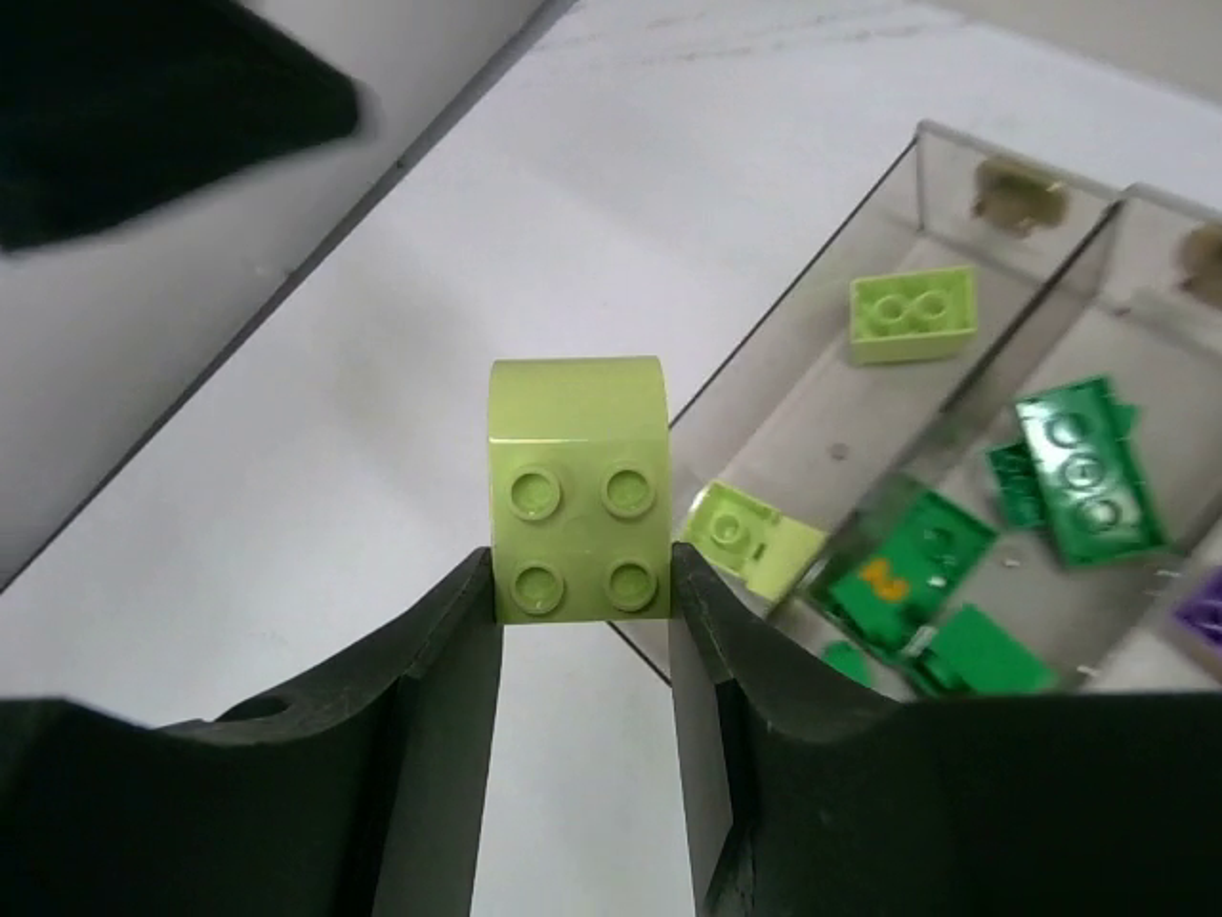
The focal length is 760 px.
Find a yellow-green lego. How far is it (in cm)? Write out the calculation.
Location: (579, 438)
Edges: (576, 359), (584, 619)
Size in the image = sqrt((584 - 576)**2 + (619 - 359)**2) = 260 px
True size ~ 4.8 cm
Distance from the camera = focal length * true size / size in the image = 760 * 4.8 / 260 = 14.0 cm
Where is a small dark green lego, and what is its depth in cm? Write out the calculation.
Location: (1075, 425)
Edges: (1067, 387), (1116, 558)
Size in the image = sqrt((1116 - 1067)**2 + (558 - 387)**2) = 178 px
True size ~ 6.2 cm
Distance from the camera = focal length * true size / size in the image = 760 * 6.2 / 178 = 26.5 cm
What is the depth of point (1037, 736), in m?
0.03
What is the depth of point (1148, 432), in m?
0.28
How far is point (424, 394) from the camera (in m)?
0.43
